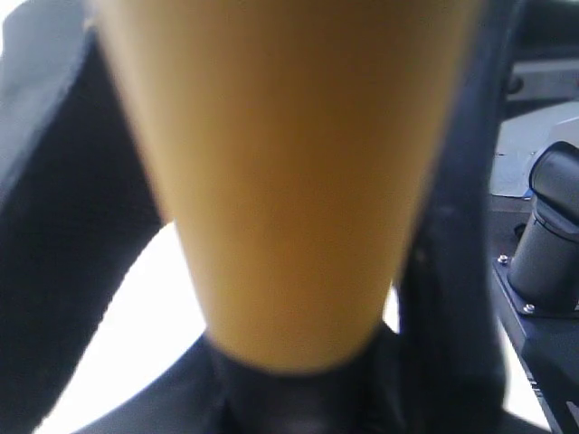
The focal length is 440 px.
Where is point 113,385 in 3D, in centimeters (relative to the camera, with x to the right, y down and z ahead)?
(-15.0, 16.3, 38.9)

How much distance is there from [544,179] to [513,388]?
18.4 centimetres

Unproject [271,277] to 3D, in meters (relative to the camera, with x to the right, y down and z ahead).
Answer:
(-0.002, 0.011, 0.063)

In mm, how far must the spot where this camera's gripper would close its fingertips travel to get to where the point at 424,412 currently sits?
62

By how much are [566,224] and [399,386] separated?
15.45 inches

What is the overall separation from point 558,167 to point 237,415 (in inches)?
15.66

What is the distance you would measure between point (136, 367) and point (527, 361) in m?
0.36

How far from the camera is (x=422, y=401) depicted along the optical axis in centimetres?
6.3

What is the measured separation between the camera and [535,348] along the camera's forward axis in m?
0.41

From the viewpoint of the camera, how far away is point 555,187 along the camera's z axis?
381mm

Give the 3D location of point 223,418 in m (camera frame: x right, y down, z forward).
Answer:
(-0.009, 0.030, 0.060)

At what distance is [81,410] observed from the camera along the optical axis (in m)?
0.37

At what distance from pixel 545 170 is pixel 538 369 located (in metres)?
0.18

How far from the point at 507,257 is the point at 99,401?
1.399 ft

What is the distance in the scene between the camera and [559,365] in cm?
39.8

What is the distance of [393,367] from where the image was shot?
0.224 ft

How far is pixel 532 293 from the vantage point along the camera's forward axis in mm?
435

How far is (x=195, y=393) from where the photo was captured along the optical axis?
0.213 ft

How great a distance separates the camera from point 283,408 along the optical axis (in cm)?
6.2
